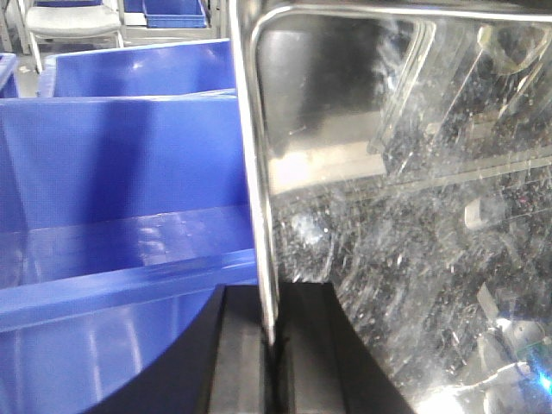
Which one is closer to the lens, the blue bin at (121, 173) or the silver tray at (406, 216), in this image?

The silver tray.

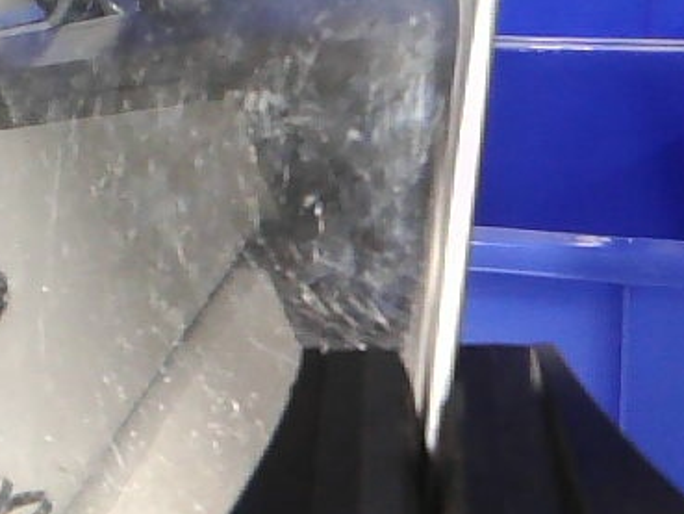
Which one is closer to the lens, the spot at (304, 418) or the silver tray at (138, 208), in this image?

The spot at (304, 418).

